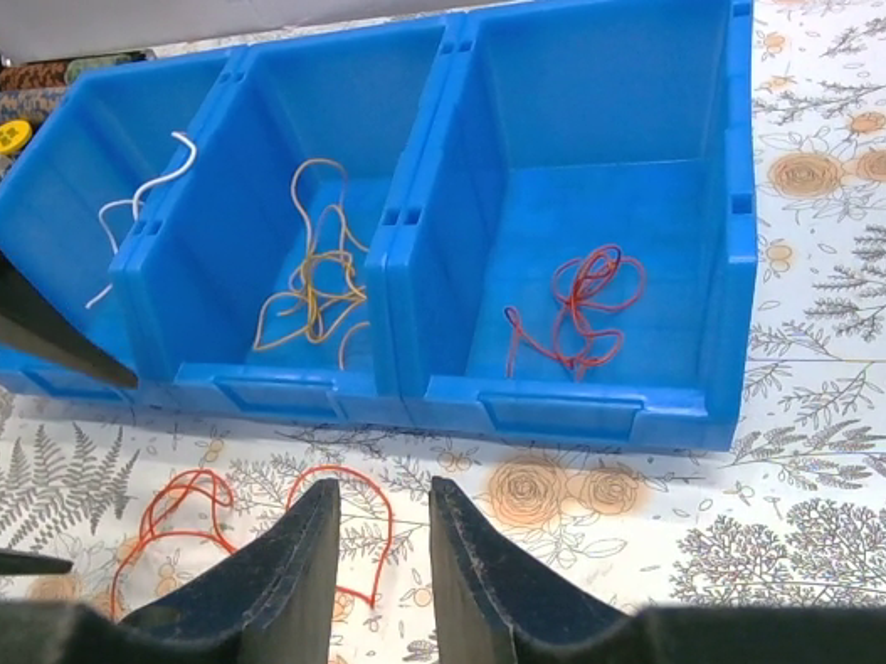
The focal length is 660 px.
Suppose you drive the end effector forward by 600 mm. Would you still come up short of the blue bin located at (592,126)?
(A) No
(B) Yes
(A)
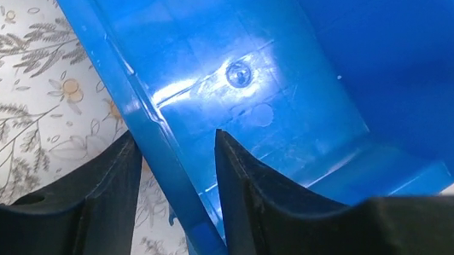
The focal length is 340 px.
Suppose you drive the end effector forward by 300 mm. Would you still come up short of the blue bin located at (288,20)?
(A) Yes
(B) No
(B)
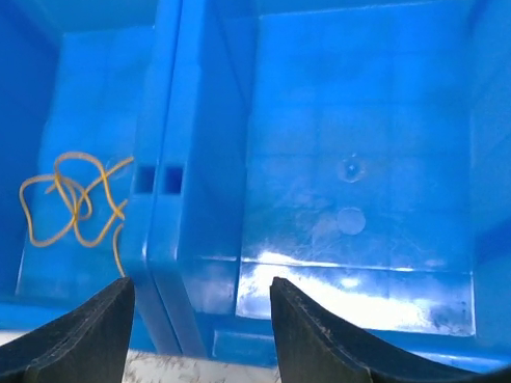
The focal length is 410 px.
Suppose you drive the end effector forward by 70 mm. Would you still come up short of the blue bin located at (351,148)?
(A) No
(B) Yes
(B)
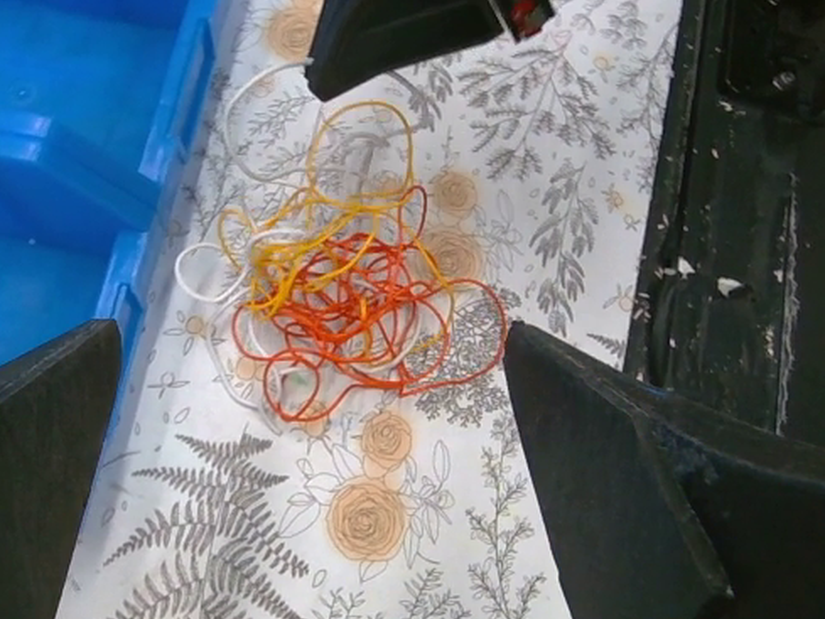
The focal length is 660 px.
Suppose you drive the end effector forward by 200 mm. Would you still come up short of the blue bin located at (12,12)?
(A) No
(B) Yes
(B)
